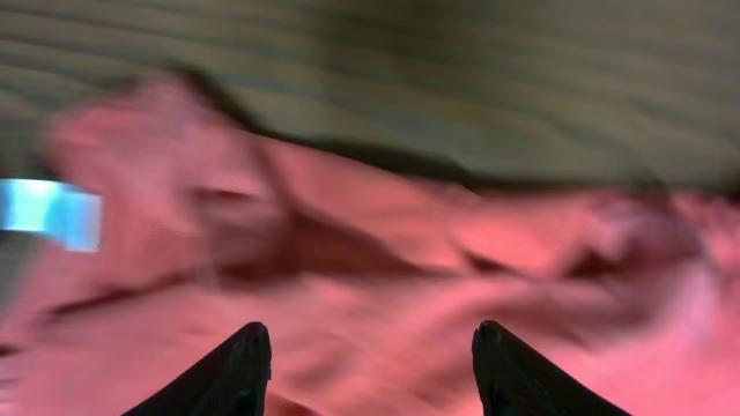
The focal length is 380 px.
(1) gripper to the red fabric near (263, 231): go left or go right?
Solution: left
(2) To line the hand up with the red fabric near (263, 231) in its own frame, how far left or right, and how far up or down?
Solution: 0.055 m left, 0.022 m down
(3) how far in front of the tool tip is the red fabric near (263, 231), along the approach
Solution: roughly 0.095 m
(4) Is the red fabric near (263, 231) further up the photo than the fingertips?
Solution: yes
